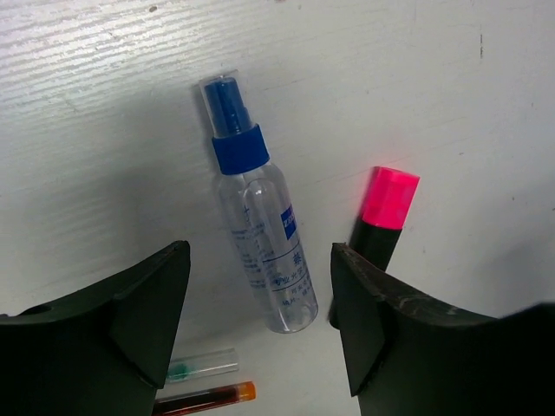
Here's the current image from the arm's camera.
**Question:** How far is the spot at pixel column 250, row 230 from where the picture was taken? No need to be exact. Don't use digits.
**Answer:** sixteen centimetres

**Question:** How far is the spot at pixel column 166, row 158 from where the picture was taken? No need to be exact. Don't use digits.
**Answer:** sixteen centimetres

**Question:** How far is the spot at pixel column 499, row 44 from where the picture was taken? No need to be exact. Don't use digits.
**Answer:** twenty centimetres

**Question:** How far is the spot at pixel column 95, row 205 from where the picture was taken? No need to be exact. Don't use digits.
**Answer:** fifteen centimetres

